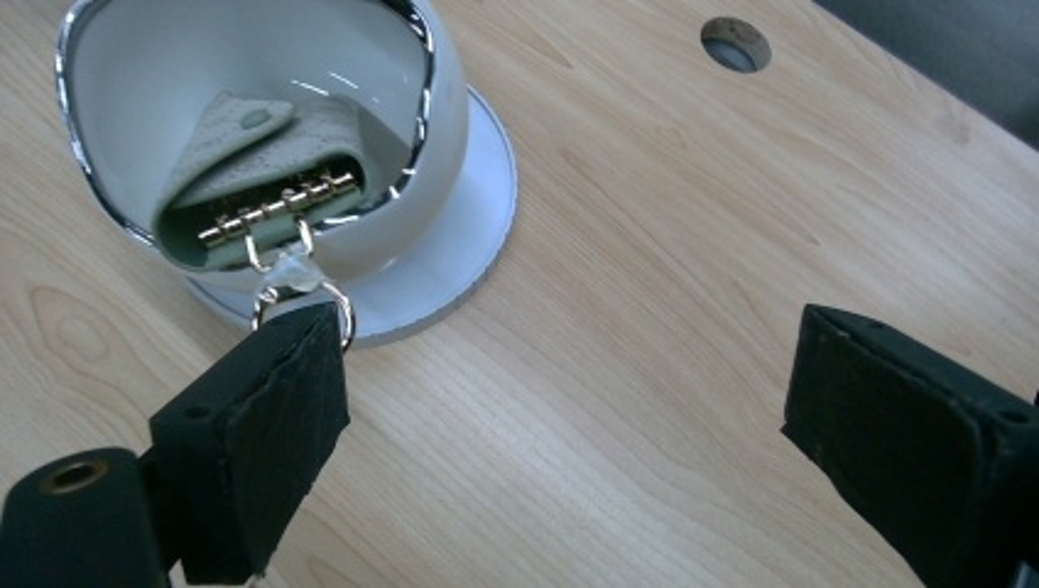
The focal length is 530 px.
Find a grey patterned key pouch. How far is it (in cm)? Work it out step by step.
Position in the image: (268, 170)
Endpoints: (167, 182), (363, 182)
Size in the image = 363 - 167 = 196 px
Actual size: about 5.4 cm
Distance from the camera = focal length * actual size / size in the image = 530 * 5.4 / 196 = 14.6 cm
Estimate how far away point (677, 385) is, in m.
0.253
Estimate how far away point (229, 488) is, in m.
0.062
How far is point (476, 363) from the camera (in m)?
0.243
